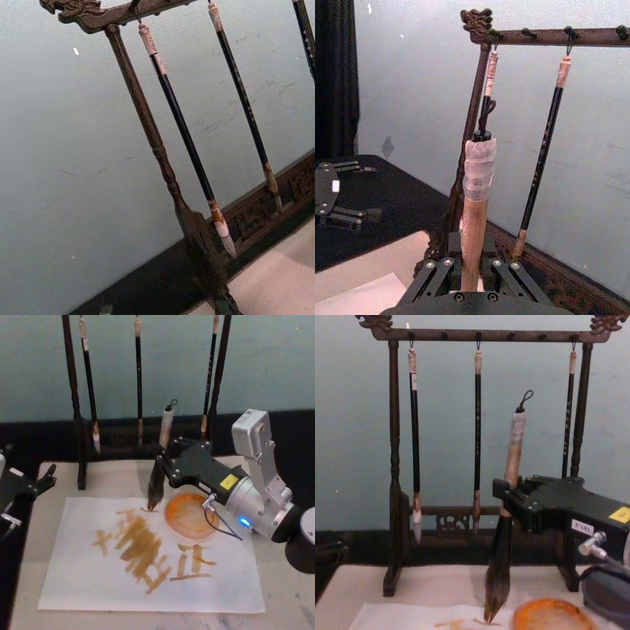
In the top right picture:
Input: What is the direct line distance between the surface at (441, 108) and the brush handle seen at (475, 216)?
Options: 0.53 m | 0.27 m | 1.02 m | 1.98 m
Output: 0.53 m
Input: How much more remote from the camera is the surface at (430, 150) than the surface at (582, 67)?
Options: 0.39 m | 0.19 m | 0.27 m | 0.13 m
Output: 0.27 m
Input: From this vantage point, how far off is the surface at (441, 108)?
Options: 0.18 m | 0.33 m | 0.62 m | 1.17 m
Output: 0.62 m
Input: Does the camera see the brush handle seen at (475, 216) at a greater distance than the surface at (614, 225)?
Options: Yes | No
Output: No
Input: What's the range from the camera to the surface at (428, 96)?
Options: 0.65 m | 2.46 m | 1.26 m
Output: 0.65 m
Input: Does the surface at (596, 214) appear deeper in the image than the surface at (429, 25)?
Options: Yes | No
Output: No
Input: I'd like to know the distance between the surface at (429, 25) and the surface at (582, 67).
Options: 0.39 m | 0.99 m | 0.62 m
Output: 0.39 m
